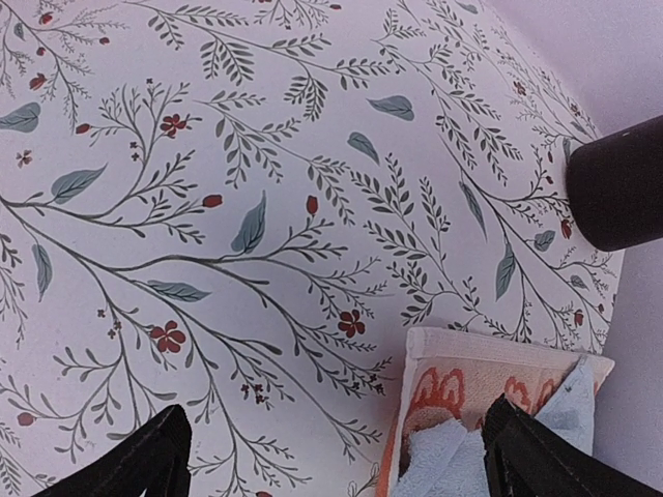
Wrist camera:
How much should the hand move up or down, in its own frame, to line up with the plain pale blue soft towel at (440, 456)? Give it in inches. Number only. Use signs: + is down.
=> 2.8
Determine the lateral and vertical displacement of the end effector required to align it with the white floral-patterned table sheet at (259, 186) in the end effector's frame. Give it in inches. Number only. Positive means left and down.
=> 1.5, -1.6
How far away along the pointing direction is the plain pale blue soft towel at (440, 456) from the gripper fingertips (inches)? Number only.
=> 1.1
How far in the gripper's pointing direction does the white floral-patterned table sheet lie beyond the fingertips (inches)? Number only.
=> 4.2
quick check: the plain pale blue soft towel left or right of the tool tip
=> right
